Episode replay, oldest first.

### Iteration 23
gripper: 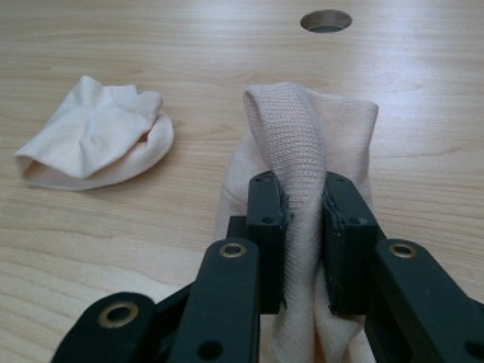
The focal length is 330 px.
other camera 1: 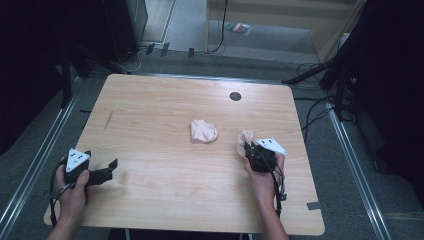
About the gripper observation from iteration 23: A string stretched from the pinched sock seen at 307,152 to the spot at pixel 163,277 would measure one hundred two millimetres.
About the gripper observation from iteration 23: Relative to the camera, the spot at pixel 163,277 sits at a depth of one hundred sixty-five millimetres.

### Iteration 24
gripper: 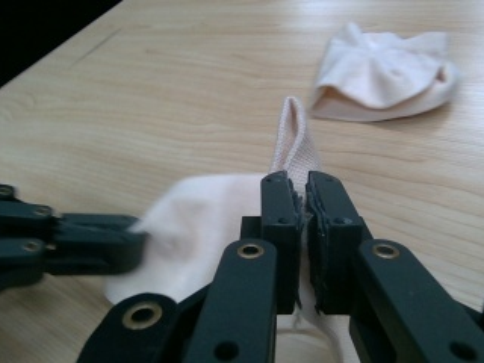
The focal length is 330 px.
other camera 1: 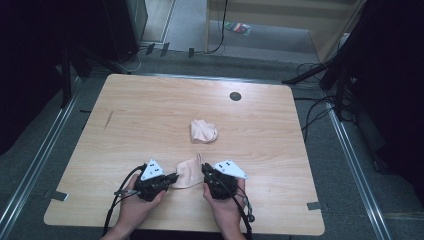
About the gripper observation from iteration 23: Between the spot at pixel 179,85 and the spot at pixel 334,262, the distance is two hundred thirty millimetres.
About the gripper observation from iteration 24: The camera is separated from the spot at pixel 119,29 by four hundred forty-four millimetres.
